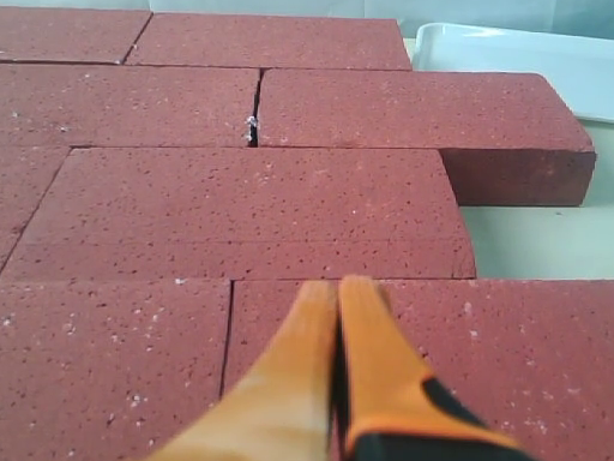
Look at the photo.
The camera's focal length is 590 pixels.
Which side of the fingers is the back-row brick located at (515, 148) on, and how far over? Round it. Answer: Just about 12 cm right.
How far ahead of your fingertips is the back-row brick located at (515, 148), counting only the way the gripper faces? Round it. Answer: That'd be 28 cm.
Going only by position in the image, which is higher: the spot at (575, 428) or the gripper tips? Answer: In the image, the gripper tips appear higher than the spot at (575, 428).
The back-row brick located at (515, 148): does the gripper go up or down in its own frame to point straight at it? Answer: It's down in the gripper's frame.
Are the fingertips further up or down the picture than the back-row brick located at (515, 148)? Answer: In the picture, the fingertips appear further down.
